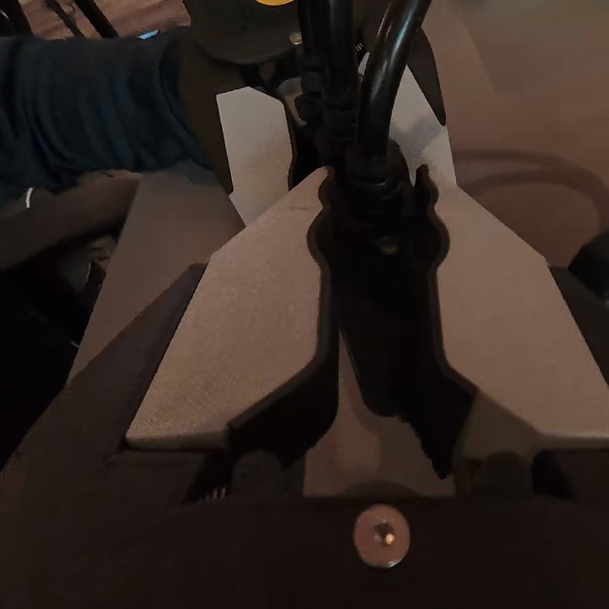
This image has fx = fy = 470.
1. How far back from the lens is pixel (258,329), in millimetres? Format: JSON
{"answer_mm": 83}
2. How far is pixel (135,204) from where the picture was taken, in millimetres? Format: JSON
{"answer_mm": 364}
3. Is it the case that pixel (98,107) is closer to the camera than pixel (419,103)? Format: JSON
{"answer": false}
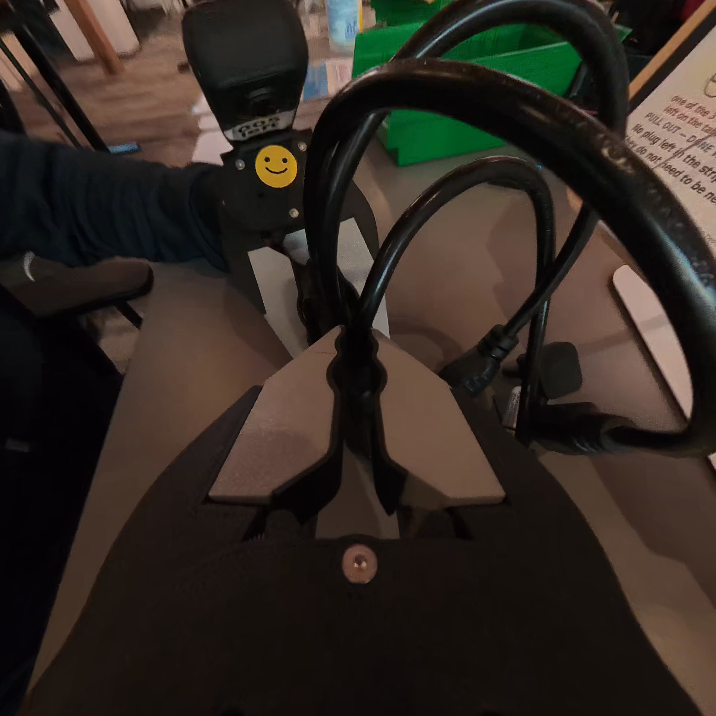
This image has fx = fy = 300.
4. How far back from the lens is pixel (229,226), in millimetres? Format: JSON
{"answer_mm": 189}
5. How far is pixel (489,22) from where the picture was taken, in millimetres? Format: JSON
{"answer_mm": 77}
6. Is it the case that pixel (202,361) is closer to the camera than pixel (62,593)? Format: JSON
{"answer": false}
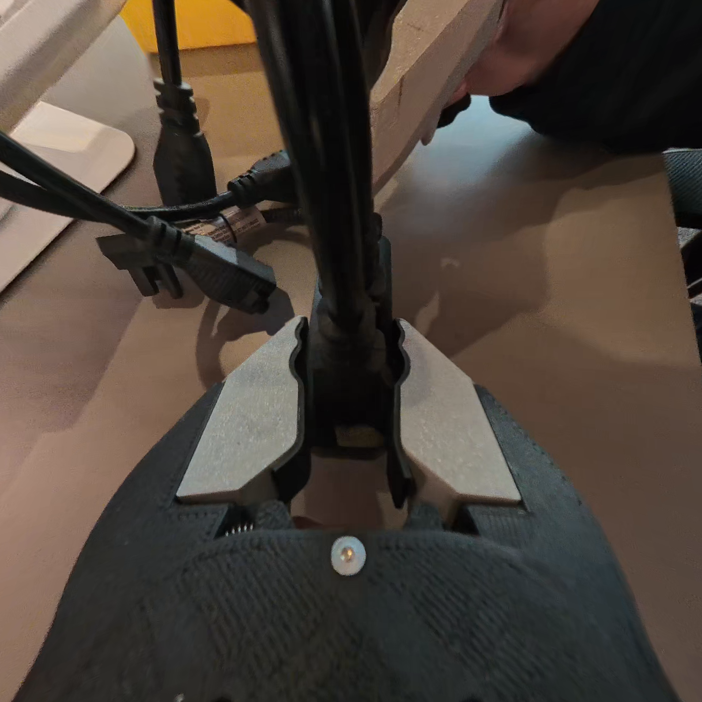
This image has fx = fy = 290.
7. How far back from the lens is pixel (174,79), in millimetres? Format: JSON
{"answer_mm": 139}
8. How far is pixel (485,306) from where the picture was taken, in millimetres? Format: JSON
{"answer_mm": 183}
9. Is it the case that pixel (447,228) is closer to the camera than pixel (253,408)? Format: JSON
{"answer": false}
